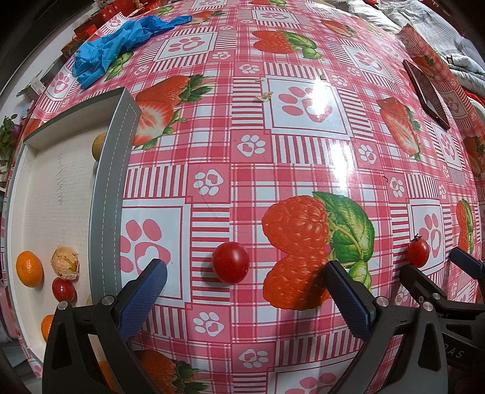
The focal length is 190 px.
> Look at the yellow fruit seen at (98, 142): is the cherry tomato seen at (229, 256) to its left or its right in the photo?
right
> The yellow fruit seen at (98, 142) doesn't move. Which direction in the frame, up or down, does the cherry tomato seen at (229, 256) have to travel to reach it?
up
> Is the 1 centimeter opening of the gripper too small for the cherry tomato seen at (229, 256)? (Y/N)
Y
